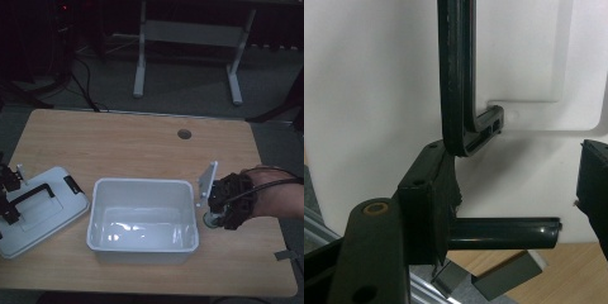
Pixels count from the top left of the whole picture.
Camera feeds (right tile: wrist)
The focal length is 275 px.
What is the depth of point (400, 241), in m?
0.060
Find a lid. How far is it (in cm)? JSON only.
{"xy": [541, 57], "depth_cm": 12.2}
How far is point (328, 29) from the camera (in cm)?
11.4
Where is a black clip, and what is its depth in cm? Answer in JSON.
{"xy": [503, 232], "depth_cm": 14.4}
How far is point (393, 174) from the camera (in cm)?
13.6
